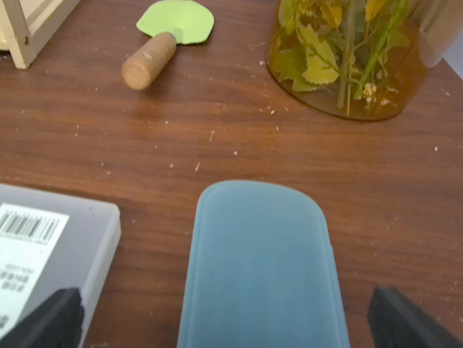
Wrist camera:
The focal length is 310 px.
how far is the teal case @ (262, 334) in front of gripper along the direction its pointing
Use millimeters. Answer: ~22 mm.
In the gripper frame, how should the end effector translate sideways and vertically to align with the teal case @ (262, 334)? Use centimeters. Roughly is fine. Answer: 2 cm right, then 5 cm down.
